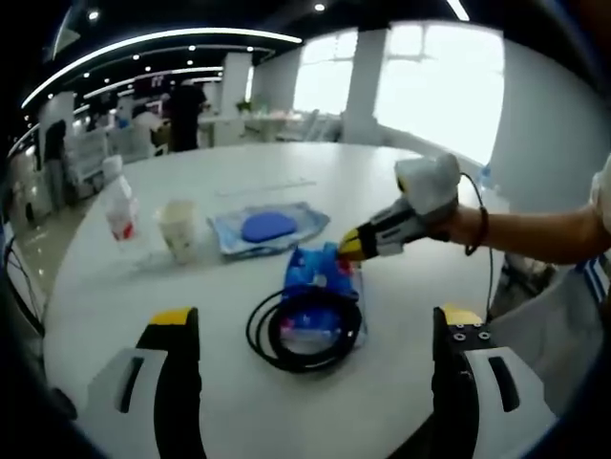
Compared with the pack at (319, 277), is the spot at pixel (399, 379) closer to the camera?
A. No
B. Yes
B
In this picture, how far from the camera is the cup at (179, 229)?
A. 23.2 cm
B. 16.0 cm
A
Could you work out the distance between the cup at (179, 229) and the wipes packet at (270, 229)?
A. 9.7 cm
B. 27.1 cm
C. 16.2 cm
C
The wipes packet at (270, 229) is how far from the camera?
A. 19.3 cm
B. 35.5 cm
B
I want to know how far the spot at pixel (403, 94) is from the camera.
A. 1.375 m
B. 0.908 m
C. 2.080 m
C
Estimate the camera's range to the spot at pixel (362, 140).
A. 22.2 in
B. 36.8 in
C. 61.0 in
C
